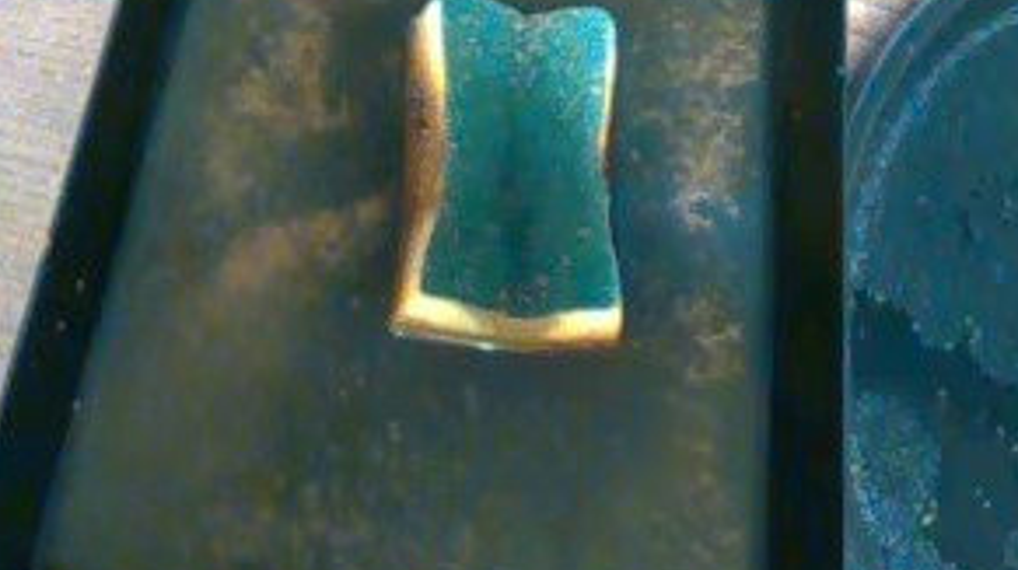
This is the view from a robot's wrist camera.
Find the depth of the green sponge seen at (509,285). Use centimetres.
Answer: That's 27.4cm.
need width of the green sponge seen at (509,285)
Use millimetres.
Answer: I'd put it at 50mm.
